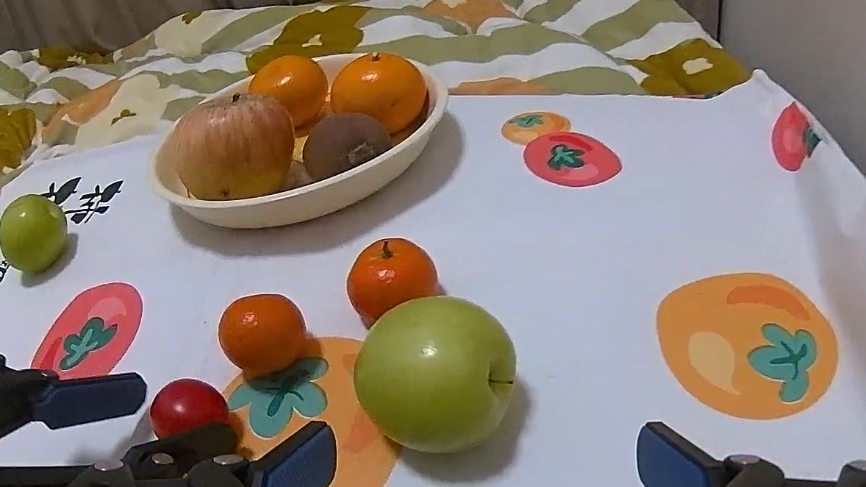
> Which border of the image, right or left, is farther from the red fruit at pixel (187, 403)?
Right.
> If the red fruit at pixel (187, 403) and the apple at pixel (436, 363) got mixed up and traded places, where would the apple sit relative to the red fruit at pixel (187, 403) afterward, left or right?
Left.
